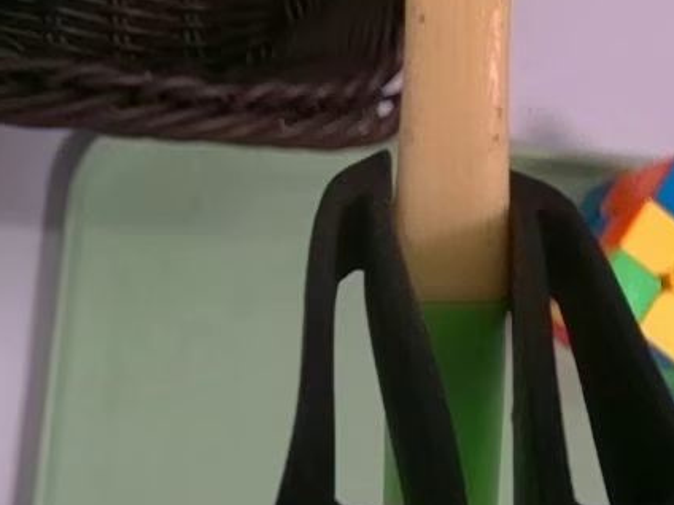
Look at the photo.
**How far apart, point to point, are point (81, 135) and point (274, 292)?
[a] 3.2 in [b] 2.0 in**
[a]

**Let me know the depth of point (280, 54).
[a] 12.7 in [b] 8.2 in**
[a]

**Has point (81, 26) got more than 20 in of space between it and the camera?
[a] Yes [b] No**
[b]

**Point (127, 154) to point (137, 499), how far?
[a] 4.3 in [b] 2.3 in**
[a]

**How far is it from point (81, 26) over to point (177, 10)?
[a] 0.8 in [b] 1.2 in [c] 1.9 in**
[b]

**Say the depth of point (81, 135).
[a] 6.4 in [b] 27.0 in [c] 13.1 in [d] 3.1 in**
[c]

